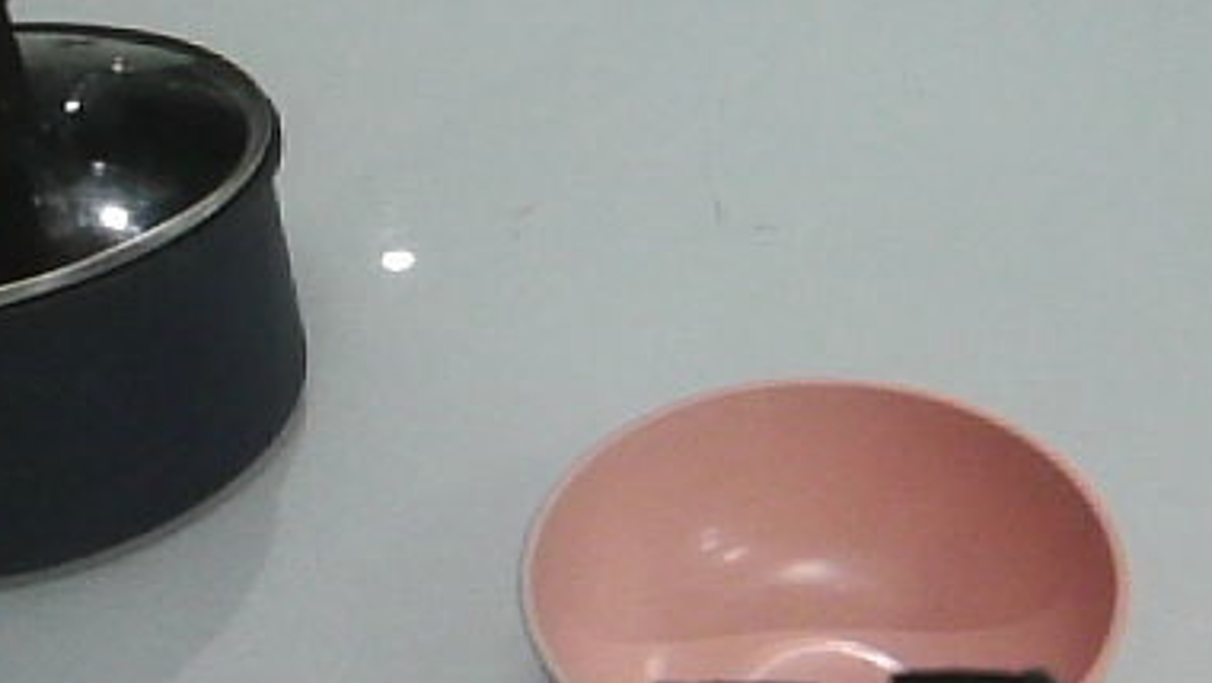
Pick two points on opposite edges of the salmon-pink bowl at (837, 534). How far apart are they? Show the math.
Real size ≈ 13.4 cm
Edges: (526, 554), (1123, 602)
Size in pixels = sqrt((1123 - 526)^2 + (602 - 554)^2) = 599 px
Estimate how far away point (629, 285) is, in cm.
54.7
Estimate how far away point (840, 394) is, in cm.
40.3
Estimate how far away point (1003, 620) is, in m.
0.392
